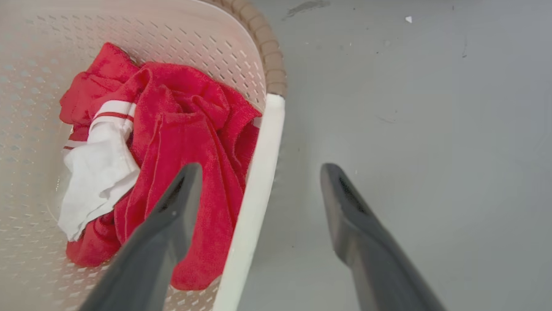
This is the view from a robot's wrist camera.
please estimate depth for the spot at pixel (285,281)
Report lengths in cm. Roughly 29.0 cm
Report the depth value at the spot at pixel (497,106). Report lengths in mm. Roughly 279 mm
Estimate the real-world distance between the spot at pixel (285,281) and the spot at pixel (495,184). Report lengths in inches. Roughly 8.1 in
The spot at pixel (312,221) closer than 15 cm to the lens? No
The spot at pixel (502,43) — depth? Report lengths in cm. Roughly 28.4 cm
